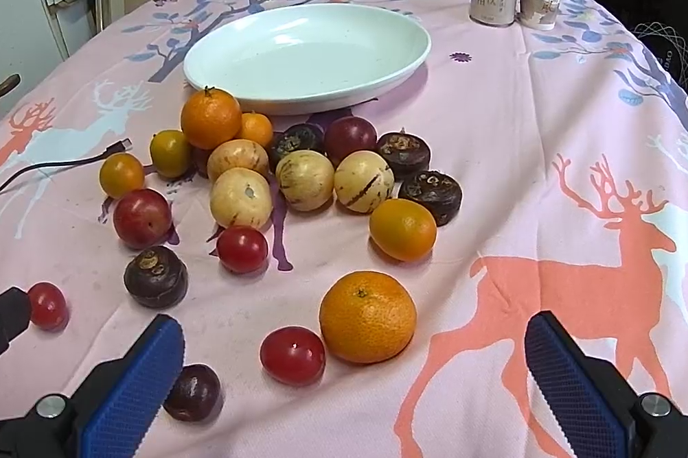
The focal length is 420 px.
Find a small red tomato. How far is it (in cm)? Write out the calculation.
Location: (241, 248)
Edge pixels: (216, 250), (268, 250)
Apparent span = 268 - 216 = 52 px
Real span ≈ 3.1 cm
Distance from the camera = focal length × real span / apparent span = 420 × 3.1 / 52 = 25.0 cm
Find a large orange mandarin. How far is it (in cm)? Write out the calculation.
Location: (367, 316)
Edge pixels: (318, 317), (416, 317)
Apparent span = 416 - 318 = 98 px
Real span ≈ 4.7 cm
Distance from the camera = focal length × real span / apparent span = 420 × 4.7 / 98 = 20.1 cm
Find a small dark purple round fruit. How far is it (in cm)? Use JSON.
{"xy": [195, 400], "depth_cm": 17.2}
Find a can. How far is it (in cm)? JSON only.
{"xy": [492, 3], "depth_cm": 51.2}
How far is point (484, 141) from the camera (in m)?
0.340
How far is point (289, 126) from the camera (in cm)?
36.2
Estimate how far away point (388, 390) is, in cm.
18.3
